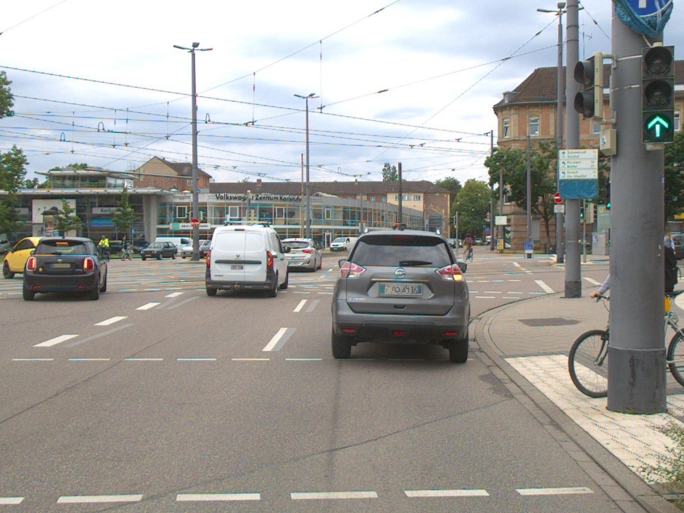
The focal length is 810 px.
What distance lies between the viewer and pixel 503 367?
10275 mm

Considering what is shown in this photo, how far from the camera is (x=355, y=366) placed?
401 inches

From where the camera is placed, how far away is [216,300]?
65.0ft

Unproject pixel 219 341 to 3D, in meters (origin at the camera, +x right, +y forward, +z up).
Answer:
(-1.90, 12.58, -1.25)

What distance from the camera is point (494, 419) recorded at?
23.9 ft

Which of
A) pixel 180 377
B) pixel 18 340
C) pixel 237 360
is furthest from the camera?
pixel 18 340

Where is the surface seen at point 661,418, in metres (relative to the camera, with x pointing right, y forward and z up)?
(2.76, 7.03, -1.34)

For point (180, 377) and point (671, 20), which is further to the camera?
point (180, 377)

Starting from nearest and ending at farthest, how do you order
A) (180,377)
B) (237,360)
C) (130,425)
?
(130,425)
(180,377)
(237,360)

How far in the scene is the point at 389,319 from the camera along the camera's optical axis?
977 centimetres

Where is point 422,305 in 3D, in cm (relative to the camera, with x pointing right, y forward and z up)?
(98, 980, -56)

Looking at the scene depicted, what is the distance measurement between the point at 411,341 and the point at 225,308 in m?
8.89

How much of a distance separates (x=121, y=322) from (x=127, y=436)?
925cm

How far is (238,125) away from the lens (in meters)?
30.3

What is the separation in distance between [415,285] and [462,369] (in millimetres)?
1247

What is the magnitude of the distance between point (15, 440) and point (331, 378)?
13.0 feet

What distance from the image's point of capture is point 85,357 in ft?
35.3

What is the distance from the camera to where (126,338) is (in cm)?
1289

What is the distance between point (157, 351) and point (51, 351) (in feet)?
4.72

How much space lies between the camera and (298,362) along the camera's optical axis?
10.5 m

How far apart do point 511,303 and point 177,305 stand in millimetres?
8051

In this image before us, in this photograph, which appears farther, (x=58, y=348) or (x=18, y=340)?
(x=18, y=340)

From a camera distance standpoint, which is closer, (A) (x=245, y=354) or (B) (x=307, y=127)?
(A) (x=245, y=354)
